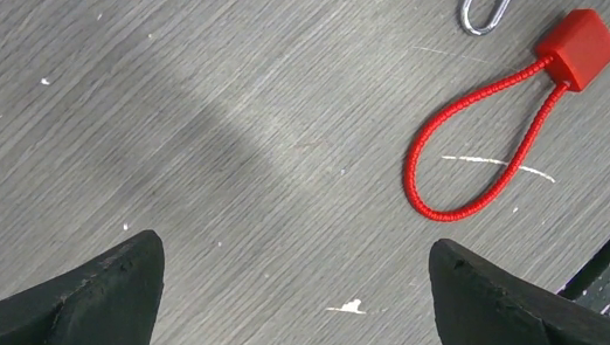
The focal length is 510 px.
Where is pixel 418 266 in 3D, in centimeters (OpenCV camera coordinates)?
(6.4, 5.3, 28.5)

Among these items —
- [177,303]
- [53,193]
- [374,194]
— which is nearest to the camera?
[53,193]

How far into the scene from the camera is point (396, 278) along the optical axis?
0.282m

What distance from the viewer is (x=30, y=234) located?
0.224 m

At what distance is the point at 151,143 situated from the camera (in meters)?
0.233

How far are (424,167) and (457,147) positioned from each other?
0.022 meters

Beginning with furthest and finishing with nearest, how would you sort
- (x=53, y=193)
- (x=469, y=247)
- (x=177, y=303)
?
(x=469, y=247)
(x=177, y=303)
(x=53, y=193)

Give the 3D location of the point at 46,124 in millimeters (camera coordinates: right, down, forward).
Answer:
(-113, -21, 219)

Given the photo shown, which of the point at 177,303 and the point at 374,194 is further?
the point at 374,194

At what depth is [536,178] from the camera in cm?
29.8

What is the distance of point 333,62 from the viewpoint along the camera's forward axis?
0.825ft

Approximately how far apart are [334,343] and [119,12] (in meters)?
0.199

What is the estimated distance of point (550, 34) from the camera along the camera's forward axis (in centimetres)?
27.7

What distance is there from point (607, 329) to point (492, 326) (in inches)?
0.92

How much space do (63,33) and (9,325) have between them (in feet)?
0.563

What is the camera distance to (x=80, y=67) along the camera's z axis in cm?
21.9

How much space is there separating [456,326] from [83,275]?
86 mm

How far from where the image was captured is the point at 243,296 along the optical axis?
258 mm

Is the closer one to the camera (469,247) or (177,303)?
(177,303)

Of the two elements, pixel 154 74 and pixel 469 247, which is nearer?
pixel 154 74

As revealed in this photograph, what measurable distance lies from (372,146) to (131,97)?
0.396 ft

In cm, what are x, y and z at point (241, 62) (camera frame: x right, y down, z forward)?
(-3.0, -5.2, 23.9)

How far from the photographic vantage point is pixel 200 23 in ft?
0.757
